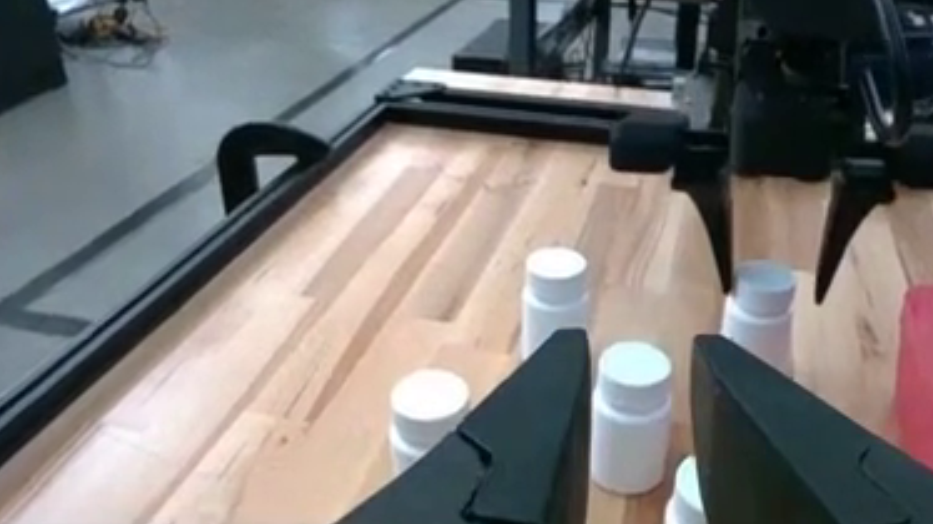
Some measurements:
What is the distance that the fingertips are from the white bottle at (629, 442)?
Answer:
29.7 centimeters
